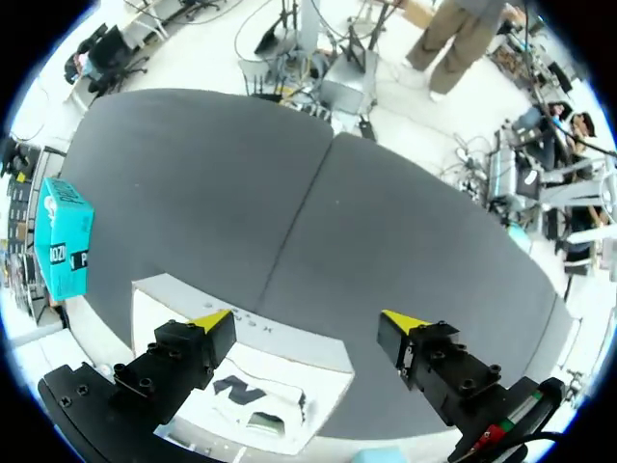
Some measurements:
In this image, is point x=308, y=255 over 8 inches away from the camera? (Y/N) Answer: Y
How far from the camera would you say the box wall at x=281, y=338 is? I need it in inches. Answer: 11.2 inches
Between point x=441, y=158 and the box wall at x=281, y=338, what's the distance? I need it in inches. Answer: 55.8 inches
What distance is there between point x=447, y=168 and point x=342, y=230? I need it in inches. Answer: 49.1 inches
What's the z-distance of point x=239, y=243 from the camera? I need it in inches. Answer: 13.3 inches
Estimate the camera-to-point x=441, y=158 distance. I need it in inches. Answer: 43.2 inches
